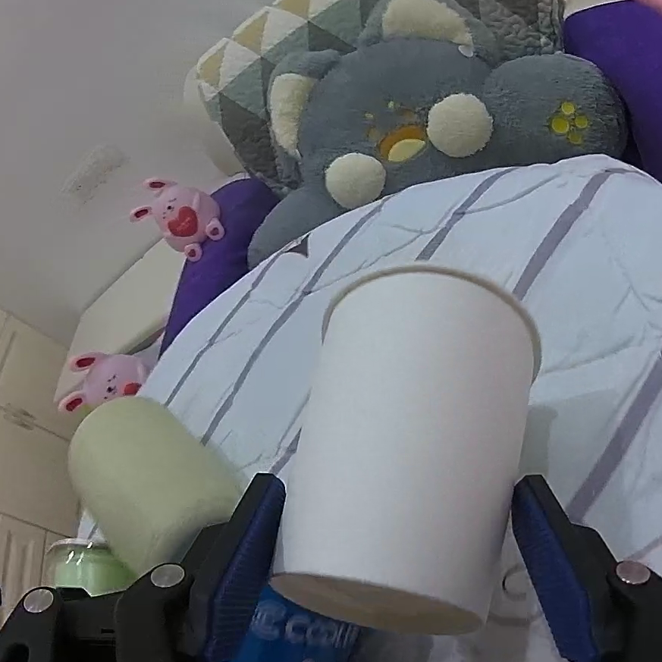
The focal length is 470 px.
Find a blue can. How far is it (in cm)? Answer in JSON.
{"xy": [293, 653], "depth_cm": 12.0}
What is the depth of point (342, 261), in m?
0.26
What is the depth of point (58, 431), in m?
1.48
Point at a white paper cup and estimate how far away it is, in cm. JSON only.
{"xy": [415, 416], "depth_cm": 10.0}
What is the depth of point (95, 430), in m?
0.20
